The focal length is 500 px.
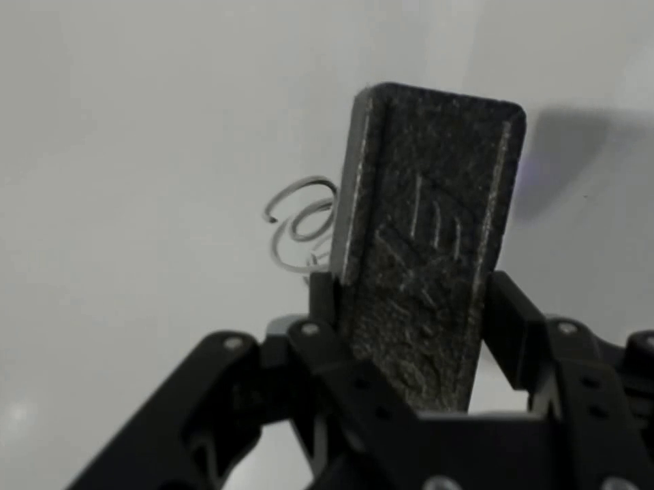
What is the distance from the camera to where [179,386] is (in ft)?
0.329

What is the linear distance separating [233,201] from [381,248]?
0.530 ft

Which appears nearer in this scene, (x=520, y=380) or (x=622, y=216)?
(x=520, y=380)

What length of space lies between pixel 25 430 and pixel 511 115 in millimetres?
359

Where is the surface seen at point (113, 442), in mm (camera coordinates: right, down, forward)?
(-37, 34, 86)

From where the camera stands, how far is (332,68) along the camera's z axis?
0.898ft

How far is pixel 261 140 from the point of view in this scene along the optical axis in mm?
284

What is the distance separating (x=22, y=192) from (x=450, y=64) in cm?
26.0

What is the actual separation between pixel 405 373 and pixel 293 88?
0.182m

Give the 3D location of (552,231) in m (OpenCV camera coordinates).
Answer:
(0.128, -0.008, 0.287)

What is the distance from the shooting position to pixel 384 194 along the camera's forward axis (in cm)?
14.7

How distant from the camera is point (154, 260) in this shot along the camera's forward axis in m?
0.298

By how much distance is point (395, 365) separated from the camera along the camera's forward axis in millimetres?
153

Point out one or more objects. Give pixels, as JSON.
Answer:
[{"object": "looped scribble", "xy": [299, 234]}]

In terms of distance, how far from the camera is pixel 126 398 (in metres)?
0.324

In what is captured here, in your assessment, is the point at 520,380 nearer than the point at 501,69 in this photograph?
Yes

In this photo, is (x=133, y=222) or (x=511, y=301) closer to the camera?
(x=511, y=301)

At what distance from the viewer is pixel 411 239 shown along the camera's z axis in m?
0.149
